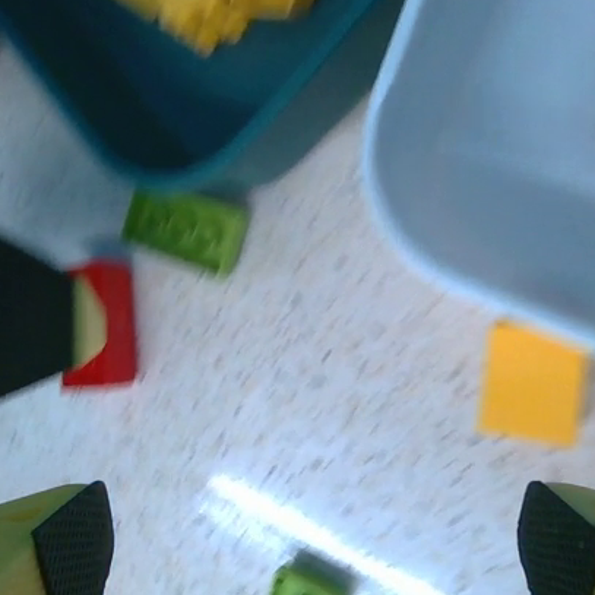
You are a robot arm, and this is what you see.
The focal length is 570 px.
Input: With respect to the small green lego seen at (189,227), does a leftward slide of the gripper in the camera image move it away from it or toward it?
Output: Toward it
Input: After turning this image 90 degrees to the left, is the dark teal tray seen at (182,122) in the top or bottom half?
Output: Bottom
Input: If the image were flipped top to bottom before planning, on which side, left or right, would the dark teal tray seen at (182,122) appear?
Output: Left
